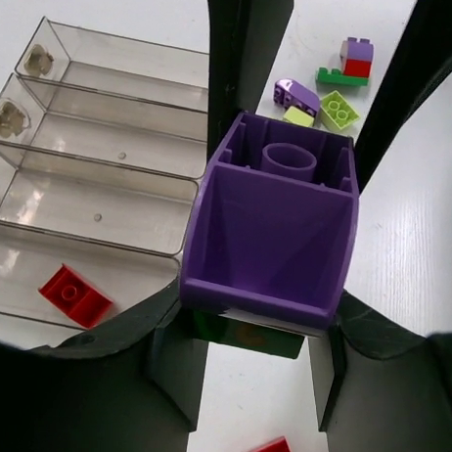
Q1. To reach the green brick near x=338, y=113, does the red lego near x=67, y=290 need to go left or right, judging by the image?
A1. right

Q2. To get the red lego near x=67, y=290 onto the green brick near x=338, y=113, is the required image direction down or up?
A2. up

Q3. In terms of width, is the green brick near x=338, y=113 larger than 100 millimetres?
A3. no

Q4. Judging by the image, which way, down or up, should the purple lego near x=272, y=233 go to reach the green brick near x=338, y=113?
A4. up

Q5. Can you tell me if the purple lego near x=272, y=233 is narrow enough for a gripper that opens to 80 millimetres?
A5. yes

